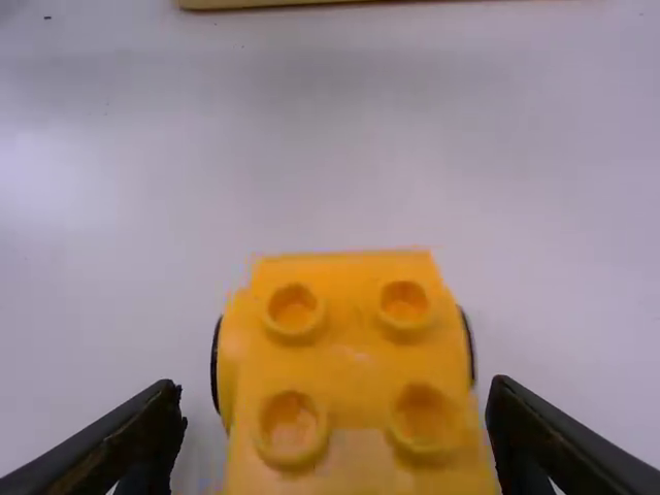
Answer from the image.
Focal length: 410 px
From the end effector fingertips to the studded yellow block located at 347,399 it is 1.2 inches.
